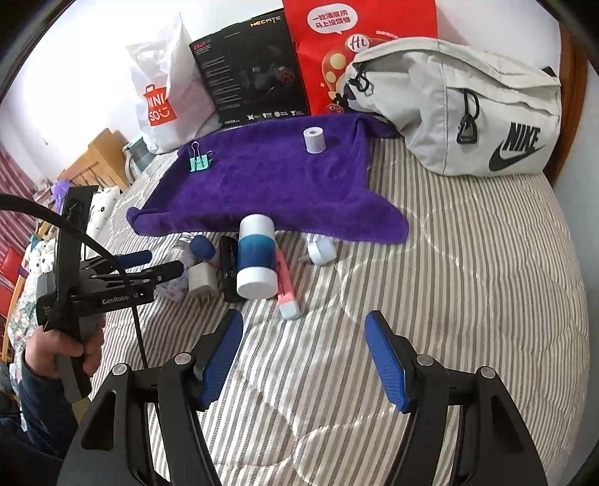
- Let me check the distance from the black headset box @ x=251, y=71 to pixel x=467, y=349. (Unit: cm) Just the number.
= 52
- How far away does the black headset box @ x=251, y=71 sit from the point where this was shot, in cm? Just the number.
= 32
- How far are pixel x=365, y=373 and pixel x=149, y=154 from each other, in cm? Just the number.
= 72
- Could you check if pixel x=467, y=349 is closer to the camera than 9.7 centimeters? Yes or no?
= No
- What is the distance between the camera and pixel x=262, y=197, in cm? Just the number.
= 29
- Is pixel x=441, y=177 nearer than 10 centimeters to the camera or not? Yes or no?
= No
- what is distance of pixel x=149, y=154 to the camera
(Unit: cm) Just the number.
= 51
- Depth estimate for pixel x=141, y=182, please. (Unit: cm) Just the number.
= 43
